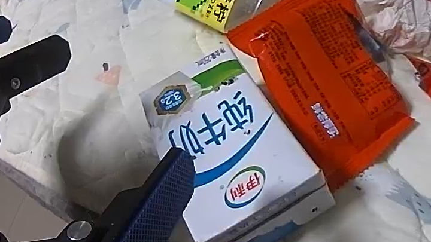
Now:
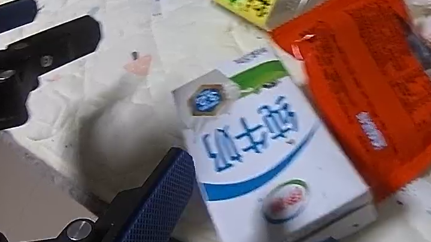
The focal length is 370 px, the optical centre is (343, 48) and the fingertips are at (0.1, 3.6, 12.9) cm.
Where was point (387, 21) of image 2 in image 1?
[337, 17]
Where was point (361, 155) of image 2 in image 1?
[316, 143]
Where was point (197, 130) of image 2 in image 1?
[162, 128]
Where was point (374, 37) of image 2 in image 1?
[325, 33]
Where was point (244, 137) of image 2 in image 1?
[206, 130]
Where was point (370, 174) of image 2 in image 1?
[326, 162]
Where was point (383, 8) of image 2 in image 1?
[333, 5]
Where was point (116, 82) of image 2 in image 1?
[89, 92]
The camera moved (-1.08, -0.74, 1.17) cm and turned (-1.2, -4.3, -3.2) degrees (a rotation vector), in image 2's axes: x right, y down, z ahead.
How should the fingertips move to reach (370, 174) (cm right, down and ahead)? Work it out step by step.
In image 1: (326, 162)
Lens distortion: too large to triangulate
Depth ≈ 16.9 cm
Right of the camera ≈ 1.3 cm
Down from the camera ≈ 6.0 cm
From the fingertips = (right, down, depth) − fingertips = (1.3, 6.0, 16.9) − (0.1, 3.6, 12.9) = (1.2, 2.4, 4.0) cm
Would the fingertips close on that exact spot? no
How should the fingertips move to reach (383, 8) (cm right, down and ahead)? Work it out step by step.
In image 1: (333, 5)
Lens distortion: small
Without the rotation = (333, 5) rotated by (1.2, 4.3, 3.2) degrees = (363, -3)
Parallax in x = 363 − 383 = -20 px
Pixels from centre = 363 − 343 = 20 px
Depth = (focal length × move right − pixels from centre × move ahead) ÷ parallax = (370 × (-1.08) − 20 × 1.17) ÷ (-20) = (-399.6 − 23.4) ÷ (-20) = -423 ÷ (-20) = 21.1 cm
Right of the camera = (x − centre x) × depth ÷ focal length = (383 − 343) × 21.1 ÷ 370 = 2.3 cm
Down from the camera = (y − centre y) × depth ÷ focal length = (8 − 48) × 21.1 ÷ 370 = -2.3 cm
From the fingertips = (right, down, depth) − fingertips = (2.3, -2.3, 21.1) − (0.1, 3.6, 12.9) = (2.2, -5.9, 8.2) cm
Would the fingertips close on that exact spot? no
